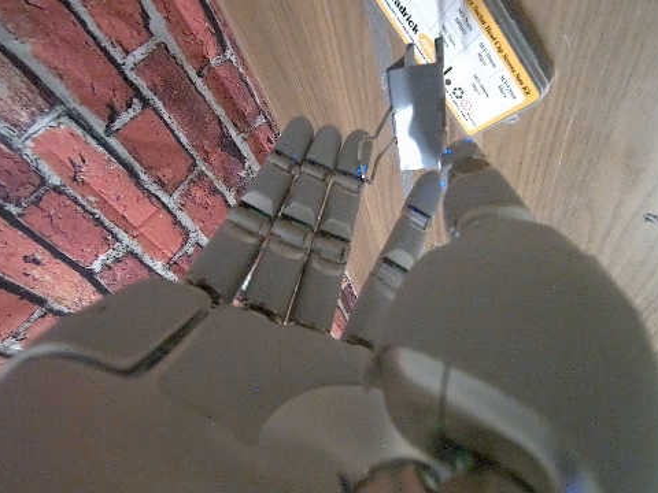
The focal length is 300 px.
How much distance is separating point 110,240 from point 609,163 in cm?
50.3

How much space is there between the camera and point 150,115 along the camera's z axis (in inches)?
15.23

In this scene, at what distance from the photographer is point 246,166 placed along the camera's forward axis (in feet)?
1.67

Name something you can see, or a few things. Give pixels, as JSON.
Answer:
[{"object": "paper clamp", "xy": [418, 117]}]

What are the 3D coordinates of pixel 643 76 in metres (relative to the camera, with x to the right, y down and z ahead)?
(0.166, -0.083, 0.163)

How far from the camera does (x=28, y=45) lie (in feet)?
1.00

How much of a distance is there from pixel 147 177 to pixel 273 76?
0.21 metres

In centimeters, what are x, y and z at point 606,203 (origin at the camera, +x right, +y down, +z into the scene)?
(20.0, -2.8, 22.0)

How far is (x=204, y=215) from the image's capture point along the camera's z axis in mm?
466

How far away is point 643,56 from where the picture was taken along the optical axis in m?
0.16

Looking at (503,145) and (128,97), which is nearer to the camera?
(503,145)

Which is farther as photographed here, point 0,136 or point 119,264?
point 119,264

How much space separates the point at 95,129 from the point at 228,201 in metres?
0.19

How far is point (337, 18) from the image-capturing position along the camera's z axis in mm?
278

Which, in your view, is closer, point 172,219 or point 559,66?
point 559,66

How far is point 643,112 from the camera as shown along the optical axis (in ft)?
0.57

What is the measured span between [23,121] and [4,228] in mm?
123

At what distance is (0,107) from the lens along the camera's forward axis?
30.5cm
